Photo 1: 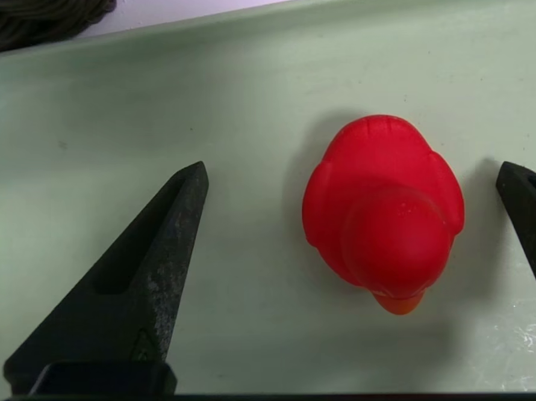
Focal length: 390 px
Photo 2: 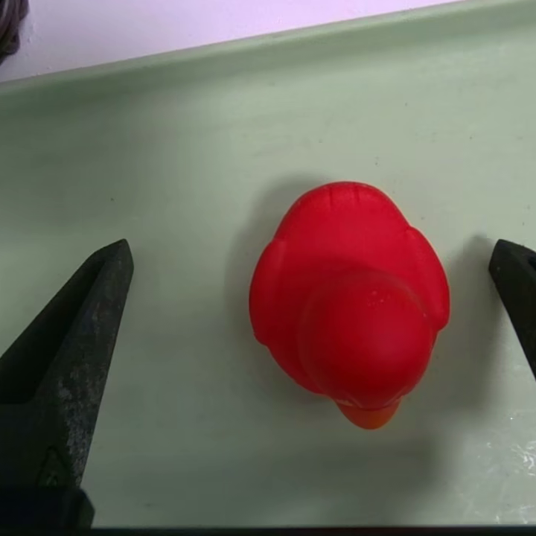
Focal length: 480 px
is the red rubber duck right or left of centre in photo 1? Right
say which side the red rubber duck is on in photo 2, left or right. Right
